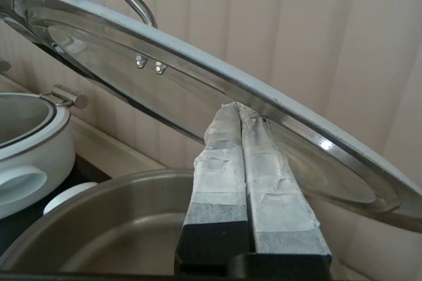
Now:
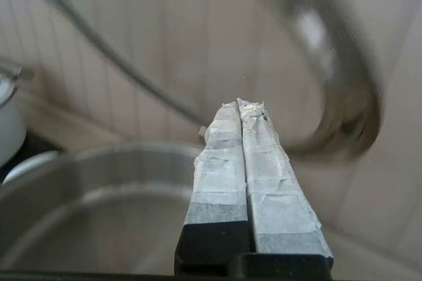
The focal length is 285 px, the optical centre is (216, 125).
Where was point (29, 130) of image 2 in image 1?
[78, 157]
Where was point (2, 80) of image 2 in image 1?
[59, 108]
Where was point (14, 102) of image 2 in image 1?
[68, 129]
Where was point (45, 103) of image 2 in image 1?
[94, 129]
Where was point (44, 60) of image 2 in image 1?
[97, 89]
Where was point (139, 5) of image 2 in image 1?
[198, 40]
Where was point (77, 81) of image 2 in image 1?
[127, 111]
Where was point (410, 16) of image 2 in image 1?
out of view
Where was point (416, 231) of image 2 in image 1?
out of view
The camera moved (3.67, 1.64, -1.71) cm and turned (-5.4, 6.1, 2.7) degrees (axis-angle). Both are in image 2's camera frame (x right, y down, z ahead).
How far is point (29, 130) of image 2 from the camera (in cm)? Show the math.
Same point in image 1: (78, 157)
Lens distortion: small
With the camera's turn undone = (78, 157) rotated by (5.4, -6.1, -2.7) degrees = (41, 139)
Parallax in x = 41 − 29 = 12 px
Pixels from centre = 41 − 216 = -175 px
Depth = (focal length × move right − pixels from centre × move ahead) ÷ parallax = (285 × 3.67 − (-175) × (-1.71)) ÷ 12 = (1045.95 − 299.25) ÷ 12 = 746.7 ÷ 12 = 62.2 cm
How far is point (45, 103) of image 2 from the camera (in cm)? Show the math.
Same point in image 1: (94, 129)
Lens distortion: small
With the camera's turn undone = (94, 129) rotated by (5.4, -6.1, -2.7) degrees = (56, 108)
Parallax in x = 56 − 45 = 11 px
Pixels from centre = 56 − 216 = -160 px
Depth = (focal length × move right − pixels from centre × move ahead) ÷ parallax = (285 × 3.67 − (-160) × (-1.71)) ÷ 11 = (1045.95 − 273.6) ÷ 11 = 772.35 ÷ 11 = 70.2 cm
